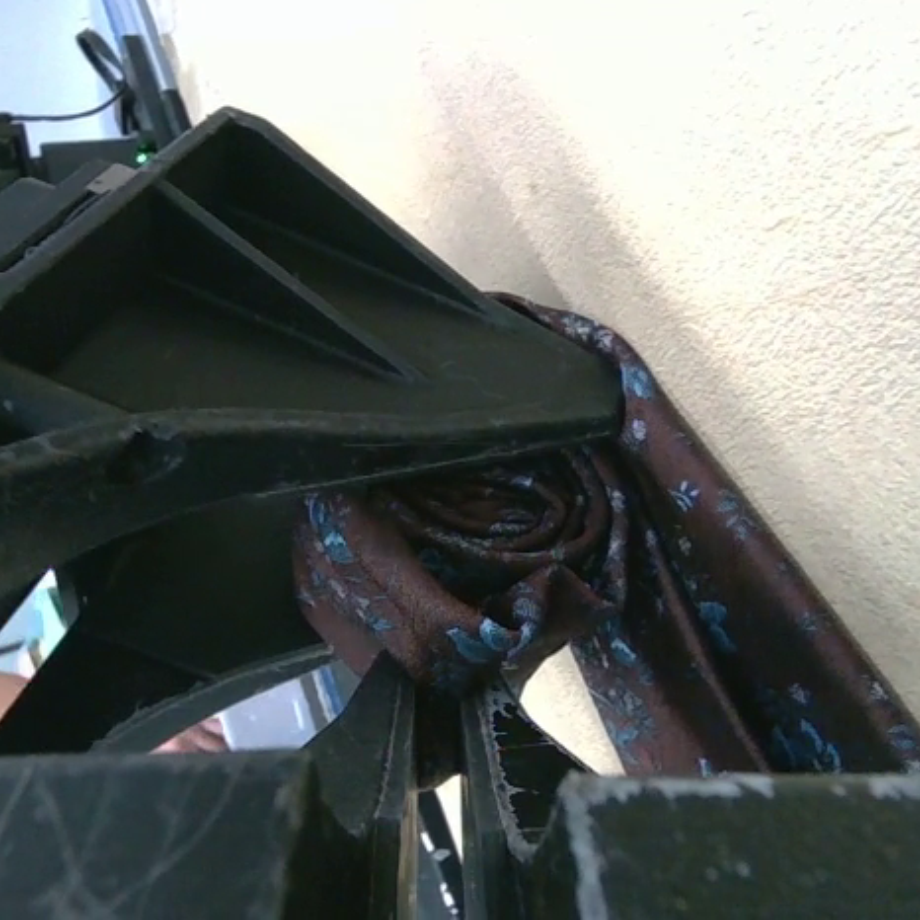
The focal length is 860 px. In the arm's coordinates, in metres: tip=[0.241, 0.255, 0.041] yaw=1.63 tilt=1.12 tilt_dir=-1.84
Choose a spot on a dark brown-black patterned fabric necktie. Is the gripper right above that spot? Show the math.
Dark brown-black patterned fabric necktie: at (601, 549)
Going straight down, the gripper lands at: (585, 619)
Error right in the picture ≈ 0.007 m
Error up in the picture ≈ 0.021 m
Picture right, in the arm's axes = (cos(yaw), sin(yaw)) = (cos(1.63), sin(1.63)) = (-0.059, 0.998)
Picture up, in the arm's axes = (-sin(yaw), cos(yaw)) = (-0.998, -0.059)
Move = error right × picture right + error up × picture up = 0.007 × (-0.059, 0.998) + 0.021 × (-0.998, -0.059) = (-0.021, 0.006) m
Goal = tip + move = (0.241, 0.255) + (-0.021, 0.006) = (0.220, 0.261) m
Length of the move = √((-0.021)² + 0.006²) = 0.022 m
Lined up (within 0.02 m)? 0.022 ≥ 0.02, so no
